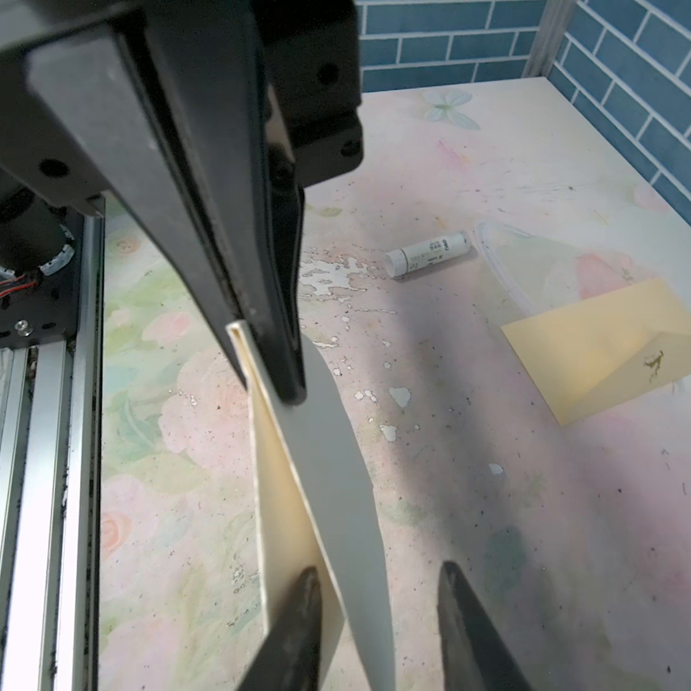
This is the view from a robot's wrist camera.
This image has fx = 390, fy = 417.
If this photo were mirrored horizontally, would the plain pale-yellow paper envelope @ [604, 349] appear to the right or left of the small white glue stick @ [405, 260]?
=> Left.
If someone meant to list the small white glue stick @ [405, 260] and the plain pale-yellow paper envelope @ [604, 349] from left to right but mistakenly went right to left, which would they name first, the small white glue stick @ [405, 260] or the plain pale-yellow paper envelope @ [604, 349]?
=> The plain pale-yellow paper envelope.
